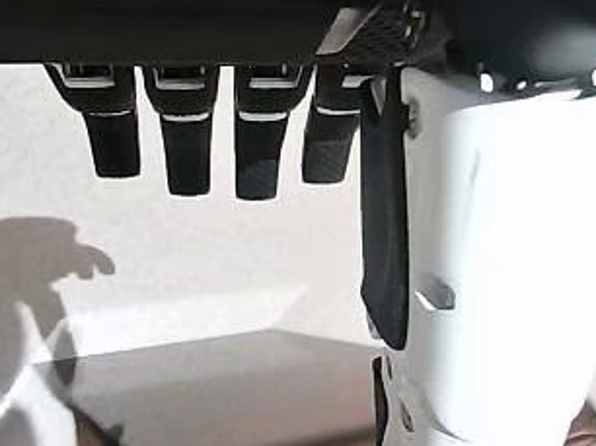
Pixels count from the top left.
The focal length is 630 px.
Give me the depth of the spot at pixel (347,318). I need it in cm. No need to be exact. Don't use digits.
seventy-two centimetres

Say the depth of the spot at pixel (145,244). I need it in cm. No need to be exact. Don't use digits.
sixty-two centimetres

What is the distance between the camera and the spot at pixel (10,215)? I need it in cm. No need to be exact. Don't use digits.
fifty-six centimetres

